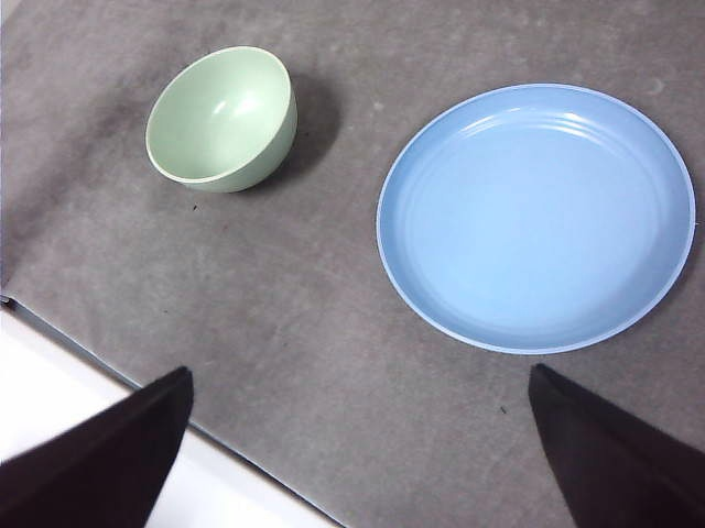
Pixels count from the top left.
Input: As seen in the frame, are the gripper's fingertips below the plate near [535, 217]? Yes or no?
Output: yes
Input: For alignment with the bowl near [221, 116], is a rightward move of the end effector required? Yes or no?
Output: no
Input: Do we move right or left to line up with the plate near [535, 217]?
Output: right
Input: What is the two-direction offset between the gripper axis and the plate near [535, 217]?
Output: right 4.8in, down 1.0in
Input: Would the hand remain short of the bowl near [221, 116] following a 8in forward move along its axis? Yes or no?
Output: yes
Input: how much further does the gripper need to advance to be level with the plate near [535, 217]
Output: 9.1in
